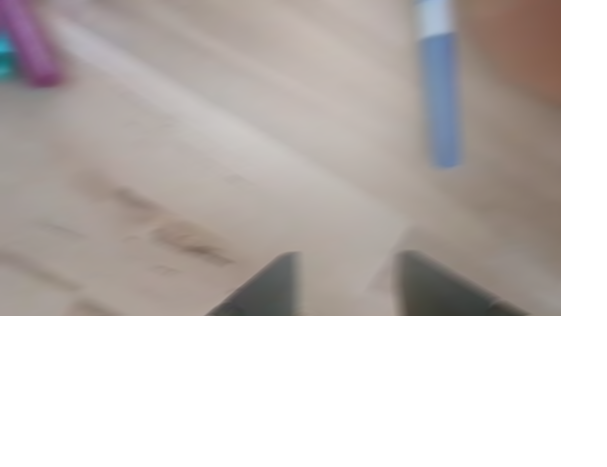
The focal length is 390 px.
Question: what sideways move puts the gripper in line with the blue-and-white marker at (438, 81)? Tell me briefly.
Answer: 3.4cm right to line up with the blue-and-white marker at (438, 81).

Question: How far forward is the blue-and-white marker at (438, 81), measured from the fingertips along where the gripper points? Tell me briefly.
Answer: 5.3cm from the fingertips.

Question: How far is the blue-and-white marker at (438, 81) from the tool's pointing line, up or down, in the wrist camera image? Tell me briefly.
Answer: The blue-and-white marker at (438, 81) is 4.6cm up.

